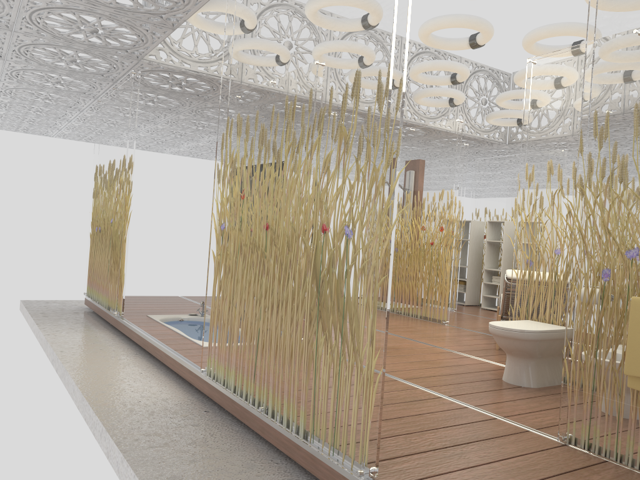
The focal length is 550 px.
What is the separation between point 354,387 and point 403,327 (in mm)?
4348

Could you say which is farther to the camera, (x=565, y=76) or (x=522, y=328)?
(x=565, y=76)

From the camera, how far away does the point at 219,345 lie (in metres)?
3.49

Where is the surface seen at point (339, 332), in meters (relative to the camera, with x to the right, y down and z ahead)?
(0.09, 0.40, 2.41)

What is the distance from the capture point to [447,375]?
424cm

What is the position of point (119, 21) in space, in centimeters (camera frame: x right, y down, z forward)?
(-180, -197, 499)

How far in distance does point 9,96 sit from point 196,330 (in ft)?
17.8

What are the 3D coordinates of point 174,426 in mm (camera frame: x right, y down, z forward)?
(-837, 1071, 3181)

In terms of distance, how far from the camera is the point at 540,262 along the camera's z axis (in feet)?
14.6

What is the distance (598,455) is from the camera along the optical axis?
269cm

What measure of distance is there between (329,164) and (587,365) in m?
1.63

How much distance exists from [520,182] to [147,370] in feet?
11.2

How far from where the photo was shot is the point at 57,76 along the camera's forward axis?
708 cm

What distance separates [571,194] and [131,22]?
159 inches

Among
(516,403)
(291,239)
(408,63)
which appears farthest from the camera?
(408,63)

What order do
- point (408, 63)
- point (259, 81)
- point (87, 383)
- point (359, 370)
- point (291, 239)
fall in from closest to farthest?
point (359, 370)
point (291, 239)
point (259, 81)
point (87, 383)
point (408, 63)

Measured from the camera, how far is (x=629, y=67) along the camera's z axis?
105 inches

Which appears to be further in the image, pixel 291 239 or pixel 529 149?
pixel 529 149

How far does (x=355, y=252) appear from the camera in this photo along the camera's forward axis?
92.5 inches

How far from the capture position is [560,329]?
408 cm

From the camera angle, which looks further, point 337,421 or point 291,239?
point 291,239

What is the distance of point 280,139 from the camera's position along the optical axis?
2.98m

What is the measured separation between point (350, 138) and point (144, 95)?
6.15 m
